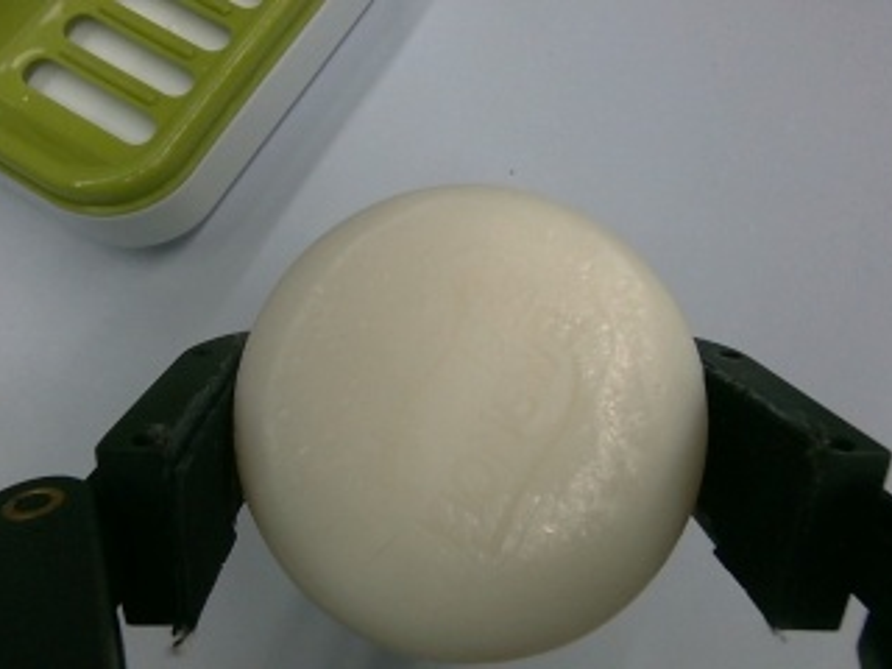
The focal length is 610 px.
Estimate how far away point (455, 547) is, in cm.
7.0
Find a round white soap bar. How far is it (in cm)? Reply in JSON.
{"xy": [472, 411], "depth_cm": 7.4}
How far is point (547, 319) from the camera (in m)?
0.077
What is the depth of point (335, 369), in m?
0.076
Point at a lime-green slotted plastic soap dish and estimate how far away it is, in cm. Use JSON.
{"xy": [118, 98], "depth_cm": 16.3}
